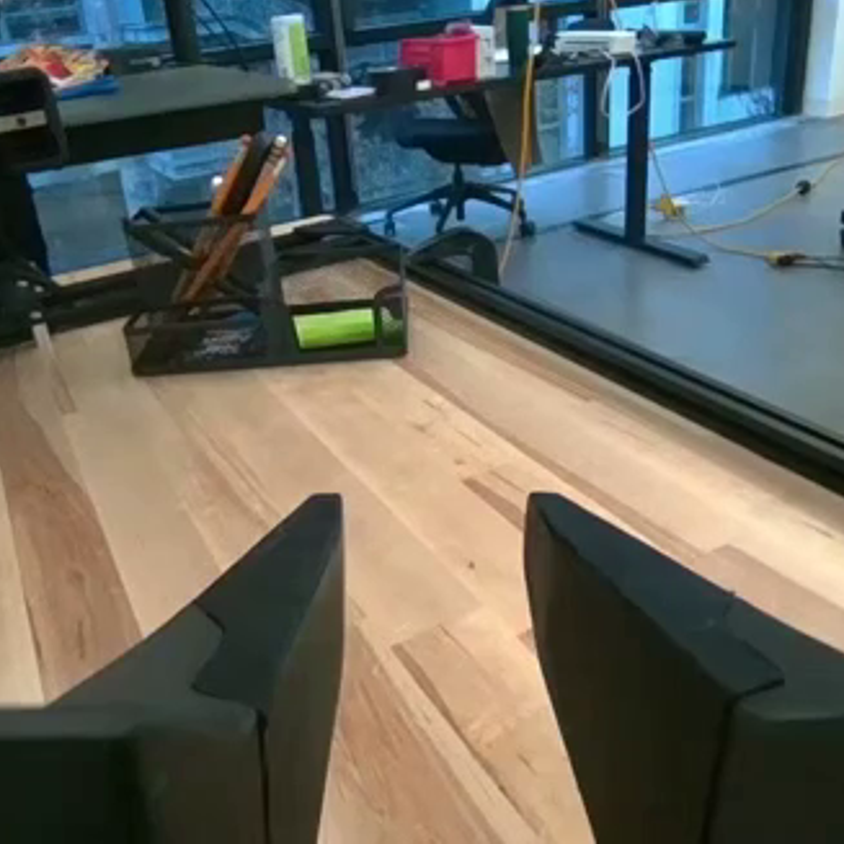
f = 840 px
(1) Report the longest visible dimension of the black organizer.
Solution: Looks like 0.227 metres.
